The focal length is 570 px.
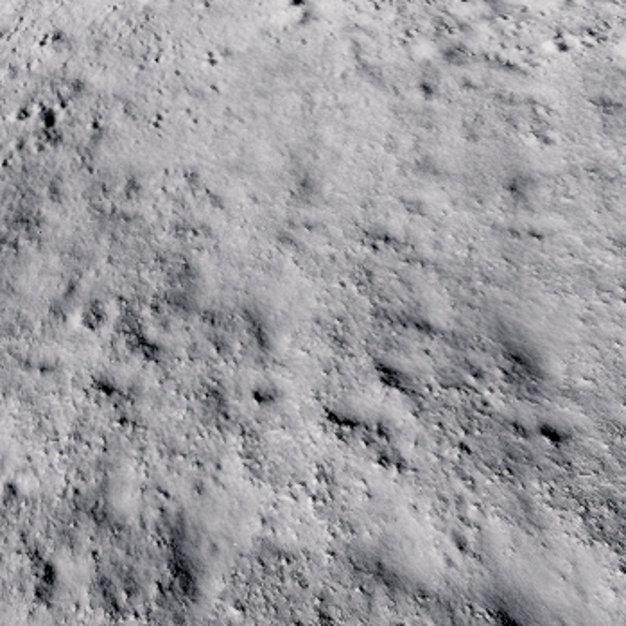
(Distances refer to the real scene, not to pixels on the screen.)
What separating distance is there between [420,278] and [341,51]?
331 inches

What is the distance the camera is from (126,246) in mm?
11847

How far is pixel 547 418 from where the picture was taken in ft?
27.8

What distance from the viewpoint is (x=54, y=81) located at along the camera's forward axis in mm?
16822

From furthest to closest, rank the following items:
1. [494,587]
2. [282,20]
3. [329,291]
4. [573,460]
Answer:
[282,20] → [329,291] → [573,460] → [494,587]

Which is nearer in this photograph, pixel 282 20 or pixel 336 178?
pixel 336 178

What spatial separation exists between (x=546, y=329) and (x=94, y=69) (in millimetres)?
14822

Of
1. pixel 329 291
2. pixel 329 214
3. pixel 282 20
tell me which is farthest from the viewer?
pixel 282 20

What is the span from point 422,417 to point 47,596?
19.0 ft

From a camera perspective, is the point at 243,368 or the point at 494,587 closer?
the point at 494,587

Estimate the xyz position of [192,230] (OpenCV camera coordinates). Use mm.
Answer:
(-2599, -1734, 11978)

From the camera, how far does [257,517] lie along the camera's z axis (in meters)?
7.75

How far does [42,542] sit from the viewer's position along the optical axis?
7659 millimetres

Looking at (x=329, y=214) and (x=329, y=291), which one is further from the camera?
(x=329, y=214)

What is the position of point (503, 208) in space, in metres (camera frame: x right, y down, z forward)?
(3.45, -1.92, 11.55)

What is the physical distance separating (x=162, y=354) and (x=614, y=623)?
7.19 meters

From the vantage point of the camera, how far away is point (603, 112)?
1303cm

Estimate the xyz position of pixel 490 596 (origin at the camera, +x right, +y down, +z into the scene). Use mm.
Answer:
(2006, 3307, 6920)

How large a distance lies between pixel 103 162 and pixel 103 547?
32.0 ft

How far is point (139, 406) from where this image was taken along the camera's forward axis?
911cm

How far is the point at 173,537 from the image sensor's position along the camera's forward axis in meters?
7.63

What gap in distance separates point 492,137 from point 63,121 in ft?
36.1

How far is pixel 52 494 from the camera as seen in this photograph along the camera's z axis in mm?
8192
